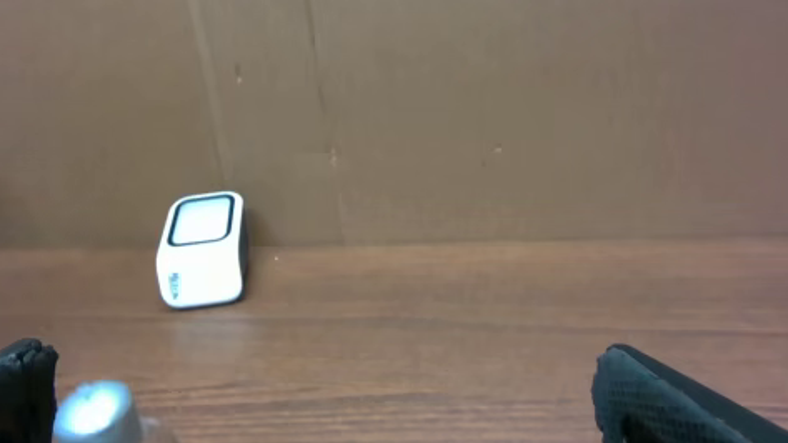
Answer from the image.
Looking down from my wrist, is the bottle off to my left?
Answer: Yes
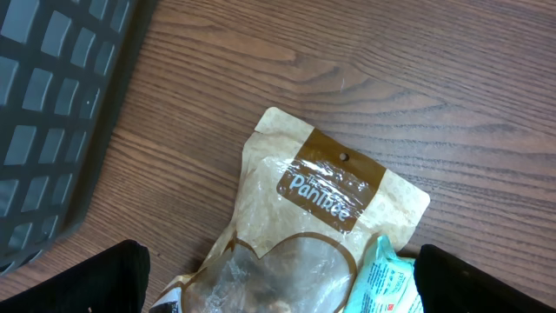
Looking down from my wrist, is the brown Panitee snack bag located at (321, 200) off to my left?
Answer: No
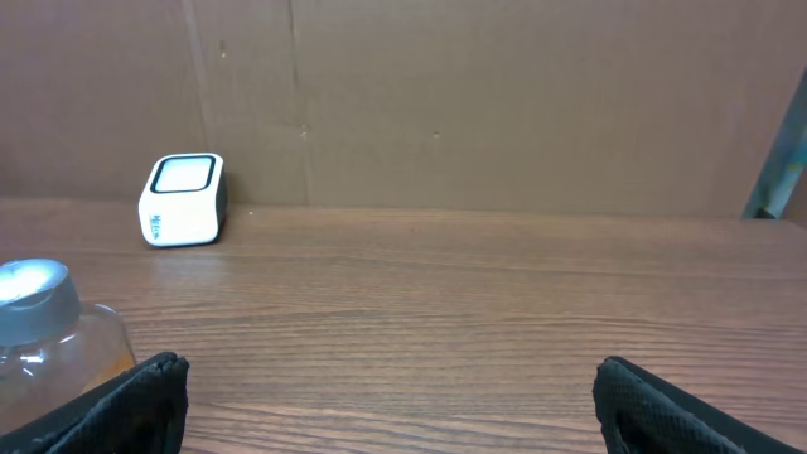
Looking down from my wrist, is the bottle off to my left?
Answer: Yes
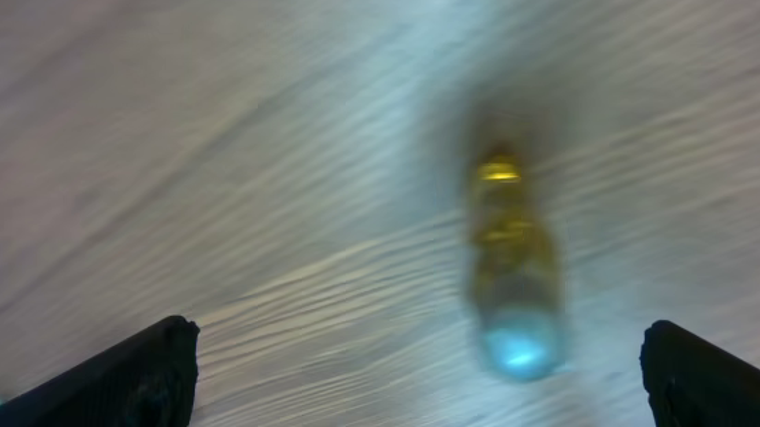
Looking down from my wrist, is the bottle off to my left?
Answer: No
